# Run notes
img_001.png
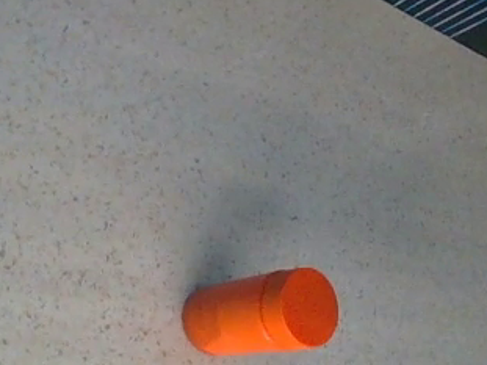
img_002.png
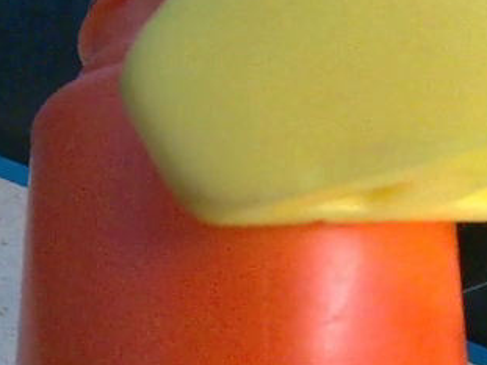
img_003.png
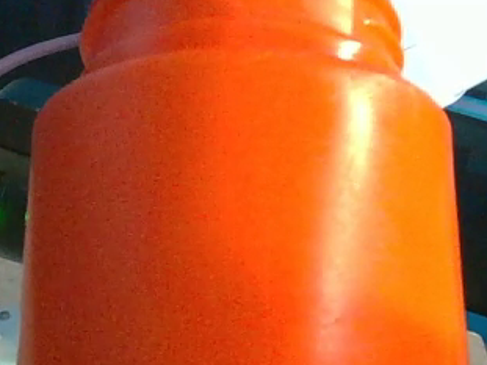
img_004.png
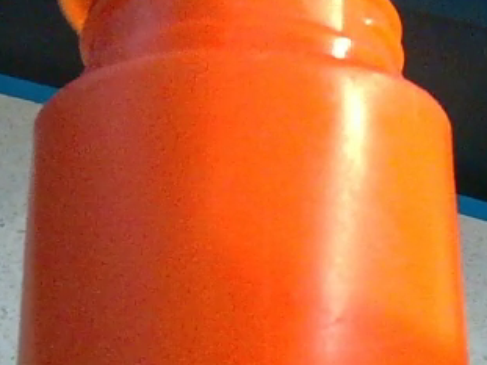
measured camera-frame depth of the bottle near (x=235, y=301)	5.0 centimeters
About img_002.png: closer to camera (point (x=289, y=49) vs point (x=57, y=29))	Point (x=289, y=49)
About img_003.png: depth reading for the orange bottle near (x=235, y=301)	5.1 centimeters
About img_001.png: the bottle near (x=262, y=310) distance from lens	37.7 centimeters
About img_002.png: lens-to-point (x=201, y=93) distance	4.2 centimeters
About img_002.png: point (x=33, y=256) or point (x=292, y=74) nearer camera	Point (x=292, y=74)
